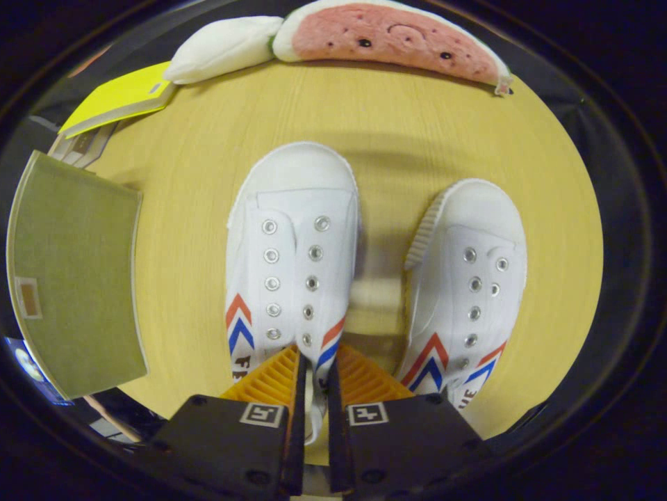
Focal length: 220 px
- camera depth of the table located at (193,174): 18 cm
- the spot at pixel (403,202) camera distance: 16 cm
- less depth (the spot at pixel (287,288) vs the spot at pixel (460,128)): the spot at pixel (287,288)
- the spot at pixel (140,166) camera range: 19 cm
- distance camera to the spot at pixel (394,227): 16 cm
